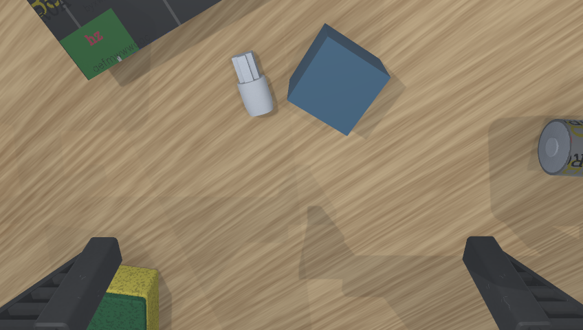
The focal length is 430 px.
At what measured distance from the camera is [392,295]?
32.9 cm

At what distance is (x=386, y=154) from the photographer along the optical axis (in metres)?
0.274

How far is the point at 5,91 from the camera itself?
0.862 feet

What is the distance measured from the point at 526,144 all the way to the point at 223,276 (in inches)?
9.04

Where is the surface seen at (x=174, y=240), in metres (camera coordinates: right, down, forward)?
(-0.085, 0.055, 0.312)

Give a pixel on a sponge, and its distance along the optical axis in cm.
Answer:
[129,301], 29.4 cm

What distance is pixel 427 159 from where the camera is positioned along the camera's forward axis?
274mm

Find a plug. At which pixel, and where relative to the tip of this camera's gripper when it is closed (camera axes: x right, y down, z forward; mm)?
(252, 84), offset (-22, -67, 128)

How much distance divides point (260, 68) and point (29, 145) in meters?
0.161

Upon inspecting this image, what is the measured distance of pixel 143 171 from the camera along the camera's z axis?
0.286m

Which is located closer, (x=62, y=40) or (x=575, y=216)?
(x=62, y=40)

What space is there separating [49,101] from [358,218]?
0.213m

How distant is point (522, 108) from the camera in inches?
10.10

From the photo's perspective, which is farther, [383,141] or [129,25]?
[383,141]

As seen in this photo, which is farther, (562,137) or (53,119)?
(53,119)

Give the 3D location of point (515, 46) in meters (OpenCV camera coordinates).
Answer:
(0.126, -0.066, 0.240)

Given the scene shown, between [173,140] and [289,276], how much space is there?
0.134 m

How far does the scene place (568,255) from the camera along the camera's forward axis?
12.05 inches

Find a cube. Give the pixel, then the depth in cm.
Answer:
[337, 80], 21.4 cm

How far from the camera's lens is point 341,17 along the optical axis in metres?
0.236
